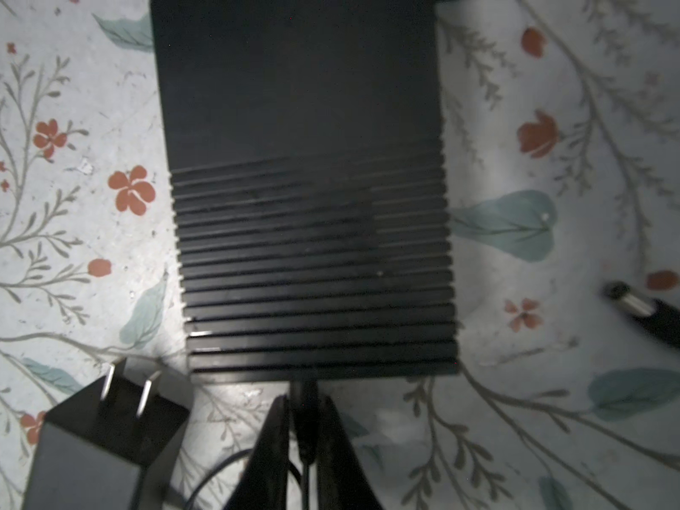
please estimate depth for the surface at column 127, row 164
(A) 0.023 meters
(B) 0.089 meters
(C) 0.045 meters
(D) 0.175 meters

B

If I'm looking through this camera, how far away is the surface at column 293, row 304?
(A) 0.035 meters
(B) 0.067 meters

B

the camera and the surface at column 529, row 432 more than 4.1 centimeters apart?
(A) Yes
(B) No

A

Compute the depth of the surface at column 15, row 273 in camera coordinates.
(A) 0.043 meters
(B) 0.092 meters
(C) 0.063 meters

B

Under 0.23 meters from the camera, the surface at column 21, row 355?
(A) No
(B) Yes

B

